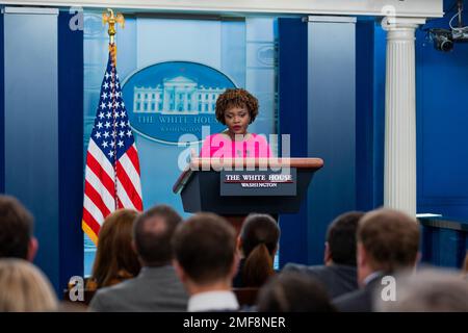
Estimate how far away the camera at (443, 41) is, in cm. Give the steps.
Edge pixels: (431, 40), (453, 40)
Real span ≈ 21.3 cm
Span in pixels = 453 - 431 = 22 px
Focal length ≈ 820 px
Distance from the camera = focal length × real span / span in pixels = 820 × 21.3 / 22 = 793.9 cm
